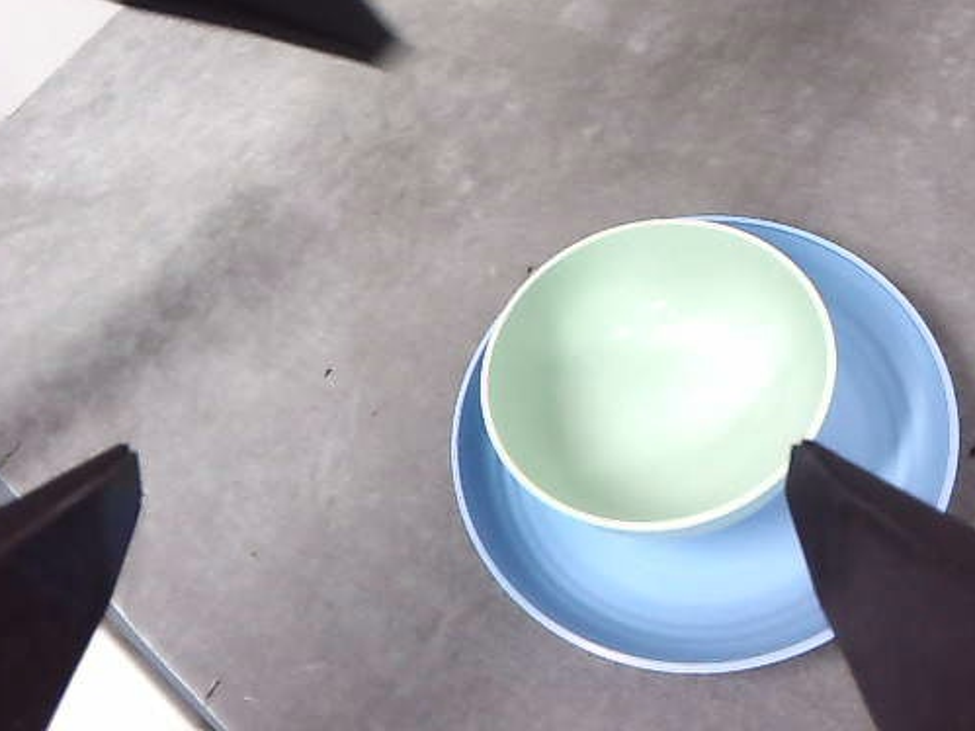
Find the depth of the bowl near (659,372). Reply in plain English. Depth: 15.4 inches.
Checking alignment with the bowl near (659,372): does the arm go left or right? Reply in plain English. Right, no doubt.
How far is the plate near (886,380) beyond where the jaws currently end, along the gripper axis? Reply in plain English. Looks like 8.1 inches.
Which way to the plate near (886,380) from the tool tip, left or right? Reply in plain English. From what I can see, right.
